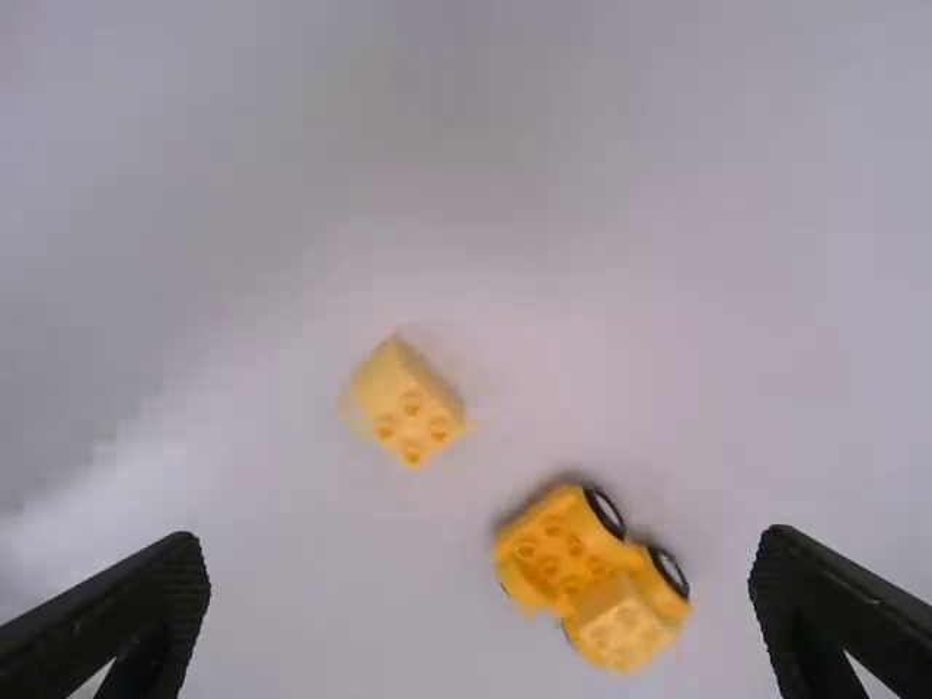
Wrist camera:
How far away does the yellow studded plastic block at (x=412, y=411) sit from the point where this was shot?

23.5cm.

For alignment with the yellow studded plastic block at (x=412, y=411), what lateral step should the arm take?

Left 2.8cm.

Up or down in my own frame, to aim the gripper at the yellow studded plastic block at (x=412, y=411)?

Down.

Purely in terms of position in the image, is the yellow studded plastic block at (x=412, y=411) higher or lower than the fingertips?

Higher.

